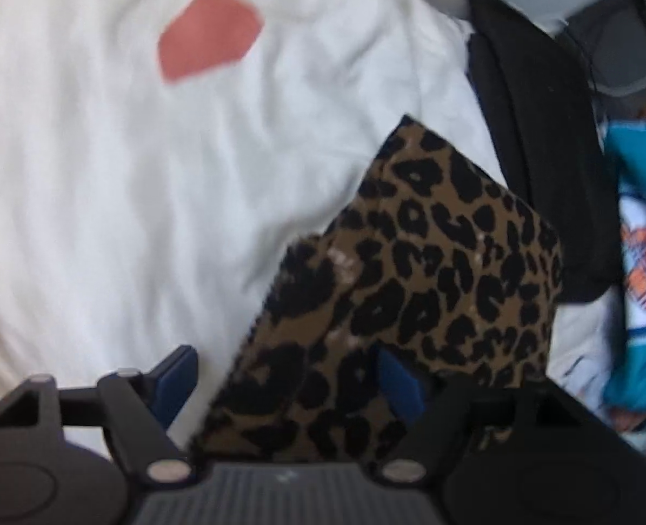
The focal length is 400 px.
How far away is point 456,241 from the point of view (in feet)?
0.68

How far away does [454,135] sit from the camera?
27.1 cm

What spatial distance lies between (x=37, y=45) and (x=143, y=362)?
6.36 inches

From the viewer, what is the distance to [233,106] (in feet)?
0.62

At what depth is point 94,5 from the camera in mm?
154

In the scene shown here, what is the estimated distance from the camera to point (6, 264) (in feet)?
0.40

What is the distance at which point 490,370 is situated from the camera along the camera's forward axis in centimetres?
20.4

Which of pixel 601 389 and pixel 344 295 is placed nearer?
pixel 344 295

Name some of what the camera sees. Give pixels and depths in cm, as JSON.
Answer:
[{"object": "black garment", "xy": [545, 148], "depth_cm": 29.2}, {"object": "folded leopard-print garment", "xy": [426, 288], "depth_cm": 18.8}, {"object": "white bedsheet", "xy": [129, 175], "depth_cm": 15.6}]

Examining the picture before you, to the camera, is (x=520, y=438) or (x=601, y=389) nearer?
(x=520, y=438)

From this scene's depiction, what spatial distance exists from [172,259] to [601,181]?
42.6 centimetres

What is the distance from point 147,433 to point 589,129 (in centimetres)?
48.5

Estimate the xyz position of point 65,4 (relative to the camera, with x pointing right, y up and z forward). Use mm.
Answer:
(-133, 138, 145)

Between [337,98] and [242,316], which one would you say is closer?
[242,316]

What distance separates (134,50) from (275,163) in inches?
3.75

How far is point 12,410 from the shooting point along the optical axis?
0.07 m

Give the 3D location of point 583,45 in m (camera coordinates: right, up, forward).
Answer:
(0.456, 0.364, 0.503)

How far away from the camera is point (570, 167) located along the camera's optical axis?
0.30 meters
